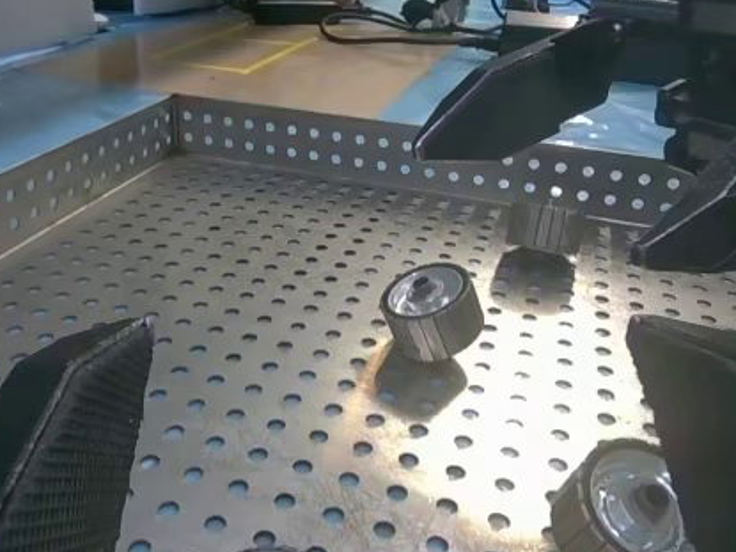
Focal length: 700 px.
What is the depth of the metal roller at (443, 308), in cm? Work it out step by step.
Actual size ≈ 3.5 cm
Edges: (391, 331), (475, 295)
Size in the image = √((475 - 391)² + (331 - 295)²) = 91 px
Distance = focal length × actual size / size in the image = 700 × 3.5 / 91 = 26.9 cm
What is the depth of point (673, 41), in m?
0.207
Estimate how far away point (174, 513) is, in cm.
19.9
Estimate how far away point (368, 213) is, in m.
0.390
